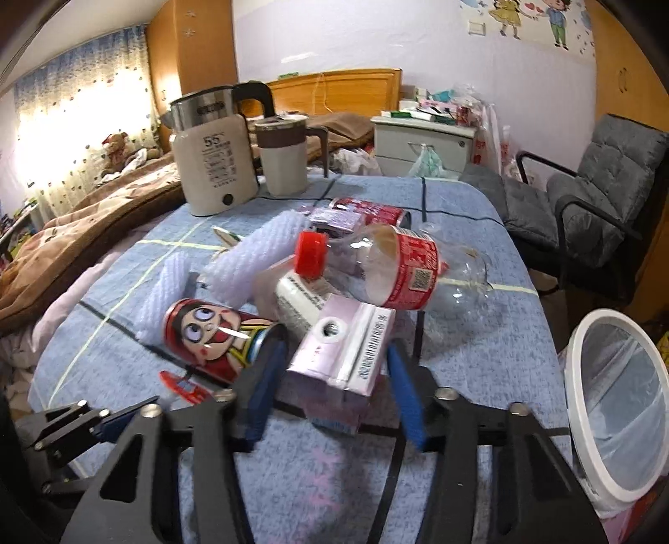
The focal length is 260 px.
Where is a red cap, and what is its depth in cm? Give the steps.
Location: (312, 253)
Endpoints: (306, 279), (314, 231)
Span in the image = √((314 − 306)² + (279 − 231)²) = 49 px
Actual span ≈ 3.2 cm
Depth = focal length × actual span ÷ span in the image = 260 × 3.2 ÷ 49 = 17.0 cm
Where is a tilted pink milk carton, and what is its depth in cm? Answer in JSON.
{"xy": [343, 356], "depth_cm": 10.7}
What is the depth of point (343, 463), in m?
0.126
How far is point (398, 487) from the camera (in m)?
0.110
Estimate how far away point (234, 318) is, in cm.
15.6
